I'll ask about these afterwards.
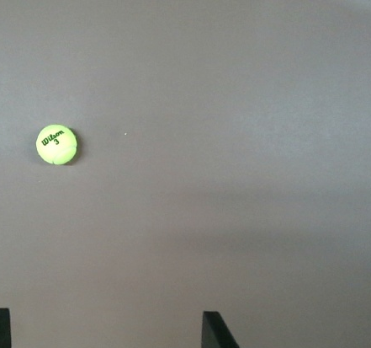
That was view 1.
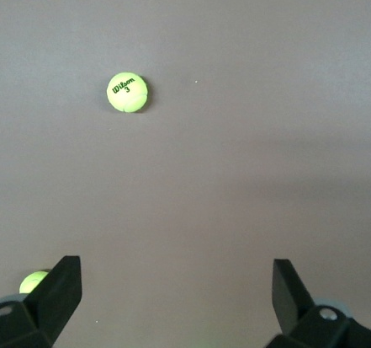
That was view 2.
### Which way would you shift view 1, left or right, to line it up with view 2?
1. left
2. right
2

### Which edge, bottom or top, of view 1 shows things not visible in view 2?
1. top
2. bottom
1

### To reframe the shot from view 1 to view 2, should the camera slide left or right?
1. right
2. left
2

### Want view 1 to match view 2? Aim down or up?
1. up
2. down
2

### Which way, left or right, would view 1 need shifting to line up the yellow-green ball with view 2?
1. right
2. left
1

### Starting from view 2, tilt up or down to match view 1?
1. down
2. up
2

